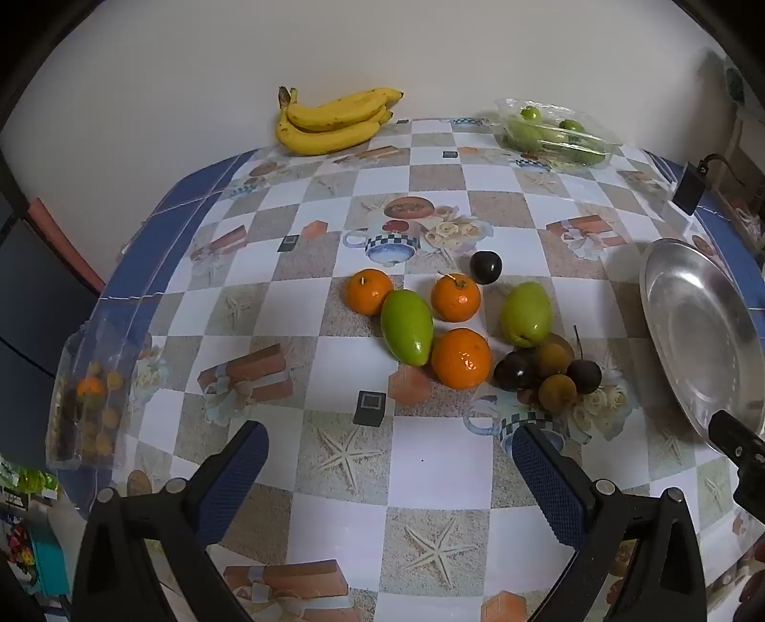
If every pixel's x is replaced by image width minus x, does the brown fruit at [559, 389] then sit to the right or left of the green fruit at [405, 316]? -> Left.
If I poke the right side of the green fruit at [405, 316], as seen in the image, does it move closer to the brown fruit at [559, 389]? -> No.
